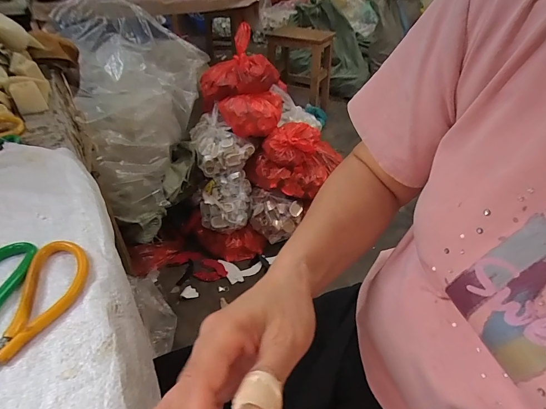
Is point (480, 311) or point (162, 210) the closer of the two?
point (480, 311)

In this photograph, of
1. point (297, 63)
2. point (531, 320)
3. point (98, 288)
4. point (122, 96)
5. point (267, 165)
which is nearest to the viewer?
point (531, 320)

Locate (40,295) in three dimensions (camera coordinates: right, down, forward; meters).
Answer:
(-0.200, 0.079, 0.279)

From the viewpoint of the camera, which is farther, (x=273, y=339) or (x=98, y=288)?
(x=98, y=288)

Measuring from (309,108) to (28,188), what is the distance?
1260 mm

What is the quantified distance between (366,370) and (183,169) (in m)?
0.98

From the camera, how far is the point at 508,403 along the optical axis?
0.605ft

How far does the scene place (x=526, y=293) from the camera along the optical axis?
171 millimetres

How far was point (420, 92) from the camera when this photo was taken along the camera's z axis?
9.66 inches

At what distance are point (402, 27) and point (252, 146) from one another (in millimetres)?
1962

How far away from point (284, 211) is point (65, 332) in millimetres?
909

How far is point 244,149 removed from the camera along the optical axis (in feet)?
3.67

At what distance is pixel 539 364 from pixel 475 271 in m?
0.05

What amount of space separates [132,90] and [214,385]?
980 mm

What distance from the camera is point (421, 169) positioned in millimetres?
274

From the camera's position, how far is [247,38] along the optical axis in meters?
1.21

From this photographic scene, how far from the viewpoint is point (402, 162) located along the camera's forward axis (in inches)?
10.98

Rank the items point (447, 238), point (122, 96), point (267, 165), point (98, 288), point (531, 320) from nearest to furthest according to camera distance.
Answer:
point (531, 320) → point (447, 238) → point (98, 288) → point (122, 96) → point (267, 165)

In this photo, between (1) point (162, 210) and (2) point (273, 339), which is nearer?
(2) point (273, 339)

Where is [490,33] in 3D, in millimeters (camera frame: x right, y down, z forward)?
(131, -103, 195)

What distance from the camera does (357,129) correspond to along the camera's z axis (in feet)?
1.03

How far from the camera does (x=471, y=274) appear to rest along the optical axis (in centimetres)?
19.1

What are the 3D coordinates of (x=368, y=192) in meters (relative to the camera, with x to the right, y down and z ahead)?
(0.089, -0.011, 0.303)
